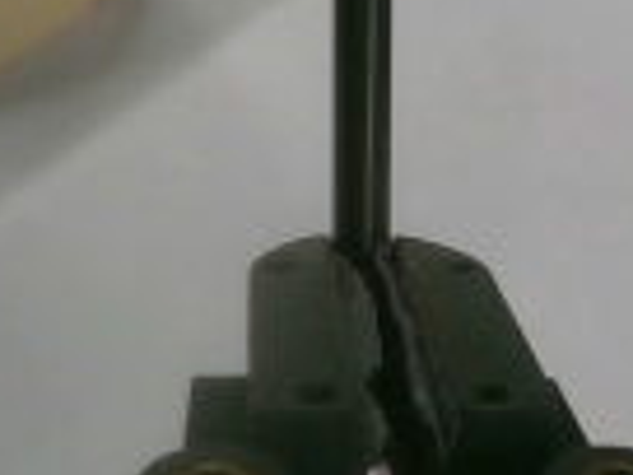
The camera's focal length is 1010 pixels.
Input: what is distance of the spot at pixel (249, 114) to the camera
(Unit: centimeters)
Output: 22.3
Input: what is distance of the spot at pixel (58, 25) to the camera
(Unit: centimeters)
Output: 21.3
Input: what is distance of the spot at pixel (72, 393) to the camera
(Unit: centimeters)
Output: 17.7
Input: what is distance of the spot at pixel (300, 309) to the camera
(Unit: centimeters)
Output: 9.4
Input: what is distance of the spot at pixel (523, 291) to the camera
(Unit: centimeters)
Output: 21.4
